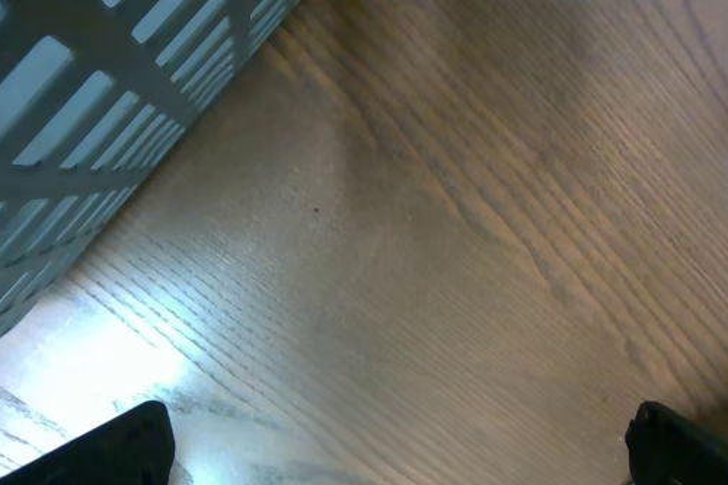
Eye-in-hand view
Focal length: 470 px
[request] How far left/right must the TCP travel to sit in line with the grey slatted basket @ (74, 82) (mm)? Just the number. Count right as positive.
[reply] -75
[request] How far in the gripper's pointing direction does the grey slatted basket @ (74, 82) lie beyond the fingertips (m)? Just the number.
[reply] 0.047
